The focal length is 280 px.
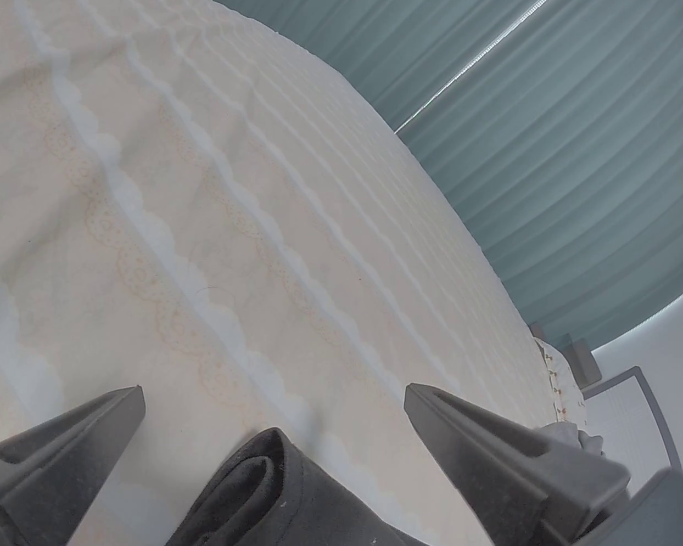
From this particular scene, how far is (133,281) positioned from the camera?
0.322 ft

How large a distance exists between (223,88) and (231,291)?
9.05 inches

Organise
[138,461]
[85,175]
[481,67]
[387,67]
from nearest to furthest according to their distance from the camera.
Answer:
[138,461] < [85,175] < [481,67] < [387,67]

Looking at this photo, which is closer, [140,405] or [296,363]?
[140,405]

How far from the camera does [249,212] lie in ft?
0.581

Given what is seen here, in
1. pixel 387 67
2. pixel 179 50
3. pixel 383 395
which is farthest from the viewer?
pixel 387 67

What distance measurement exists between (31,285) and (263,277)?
11.6 cm

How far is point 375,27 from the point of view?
1.193 metres

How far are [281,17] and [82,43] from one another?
1.804 m

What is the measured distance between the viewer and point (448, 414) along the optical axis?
0.081 meters

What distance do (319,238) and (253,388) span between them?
13.6 cm

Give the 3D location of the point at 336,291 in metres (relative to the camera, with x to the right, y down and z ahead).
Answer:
(-0.003, 0.013, 0.210)

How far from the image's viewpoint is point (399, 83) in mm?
1298

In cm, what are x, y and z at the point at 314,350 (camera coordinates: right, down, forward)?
(-1.5, 4.5, 16.4)

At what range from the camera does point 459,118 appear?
1.280m

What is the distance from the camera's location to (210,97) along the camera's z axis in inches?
8.30

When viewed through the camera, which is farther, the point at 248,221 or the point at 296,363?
the point at 248,221

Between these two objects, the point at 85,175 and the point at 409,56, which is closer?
the point at 85,175

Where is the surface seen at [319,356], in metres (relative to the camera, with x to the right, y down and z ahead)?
(-0.012, 0.049, 0.165)

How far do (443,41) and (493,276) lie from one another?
1.113 m

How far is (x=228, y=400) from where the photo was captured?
0.109 m

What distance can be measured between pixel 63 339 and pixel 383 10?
1.761 metres

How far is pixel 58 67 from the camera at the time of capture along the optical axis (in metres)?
0.094
